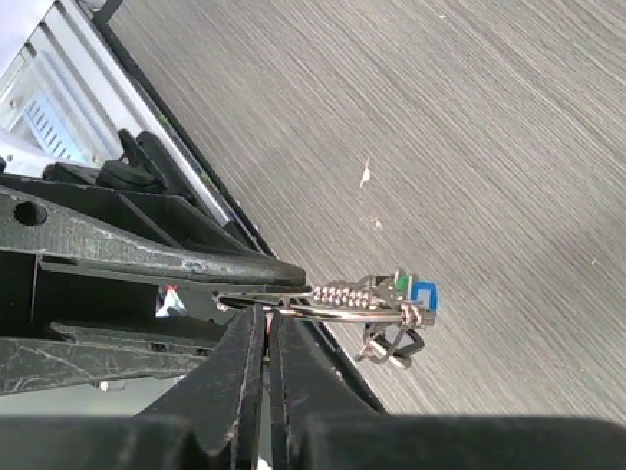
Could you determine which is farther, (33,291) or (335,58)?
(335,58)

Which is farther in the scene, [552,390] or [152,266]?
[552,390]

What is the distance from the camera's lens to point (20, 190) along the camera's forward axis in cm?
17.1

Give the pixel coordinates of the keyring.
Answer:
(355, 298)

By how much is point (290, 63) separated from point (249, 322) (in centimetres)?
38.3

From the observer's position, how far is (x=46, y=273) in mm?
177

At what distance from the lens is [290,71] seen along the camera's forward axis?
18.77 inches

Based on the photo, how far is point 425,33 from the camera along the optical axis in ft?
1.412

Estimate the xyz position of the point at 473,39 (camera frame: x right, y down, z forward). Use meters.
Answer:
(0.114, -0.140, 0.415)

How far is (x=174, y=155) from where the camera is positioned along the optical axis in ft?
1.689

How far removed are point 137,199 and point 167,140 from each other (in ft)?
1.121

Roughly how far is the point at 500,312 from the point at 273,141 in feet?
0.740

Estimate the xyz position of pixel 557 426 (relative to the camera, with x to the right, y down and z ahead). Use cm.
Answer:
(1.5, 1.2, 3.5)

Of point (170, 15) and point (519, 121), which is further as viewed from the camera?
point (170, 15)

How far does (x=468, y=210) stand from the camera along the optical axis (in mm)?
405

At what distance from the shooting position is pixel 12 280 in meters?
0.171

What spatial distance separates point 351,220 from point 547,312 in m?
0.154

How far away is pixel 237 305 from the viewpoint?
0.568 ft

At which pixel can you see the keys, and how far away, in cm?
(415,298), 19.9 cm
